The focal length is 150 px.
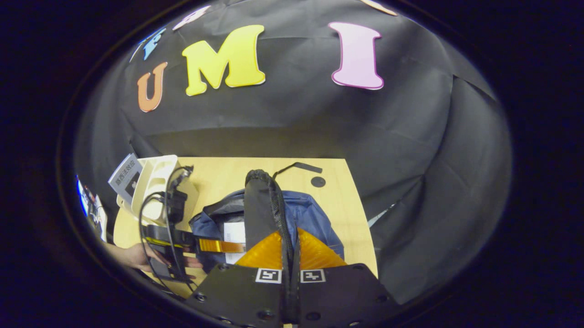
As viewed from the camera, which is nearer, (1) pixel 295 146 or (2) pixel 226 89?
(2) pixel 226 89

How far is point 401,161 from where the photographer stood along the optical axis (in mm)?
513

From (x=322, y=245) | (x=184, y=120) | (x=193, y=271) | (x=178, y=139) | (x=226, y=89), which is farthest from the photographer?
(x=178, y=139)

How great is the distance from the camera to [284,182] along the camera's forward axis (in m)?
0.547

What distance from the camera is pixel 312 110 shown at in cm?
44.0

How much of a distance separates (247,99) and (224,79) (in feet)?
0.431

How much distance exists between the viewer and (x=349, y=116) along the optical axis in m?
0.443

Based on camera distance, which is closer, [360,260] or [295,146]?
[360,260]

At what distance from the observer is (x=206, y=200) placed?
49.1cm

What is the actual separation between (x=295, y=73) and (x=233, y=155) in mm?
476

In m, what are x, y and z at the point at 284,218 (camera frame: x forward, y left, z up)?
(0.138, 0.004, -0.043)

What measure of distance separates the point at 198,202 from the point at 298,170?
0.416 m

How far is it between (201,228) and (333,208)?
415mm

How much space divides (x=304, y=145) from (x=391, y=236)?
31.97 inches

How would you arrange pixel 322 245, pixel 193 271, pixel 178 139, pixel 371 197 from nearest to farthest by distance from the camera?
pixel 322 245 → pixel 193 271 → pixel 178 139 → pixel 371 197

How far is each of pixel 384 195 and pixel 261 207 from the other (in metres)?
0.754

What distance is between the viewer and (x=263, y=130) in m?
0.525

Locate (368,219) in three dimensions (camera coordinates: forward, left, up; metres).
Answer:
(0.907, -0.554, -0.324)

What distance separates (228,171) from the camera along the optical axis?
60.0 centimetres

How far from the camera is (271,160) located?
2.117 feet

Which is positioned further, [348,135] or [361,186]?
[361,186]

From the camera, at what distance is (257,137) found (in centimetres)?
55.4

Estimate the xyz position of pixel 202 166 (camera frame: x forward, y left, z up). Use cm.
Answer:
(62.9, 41.0, 6.2)
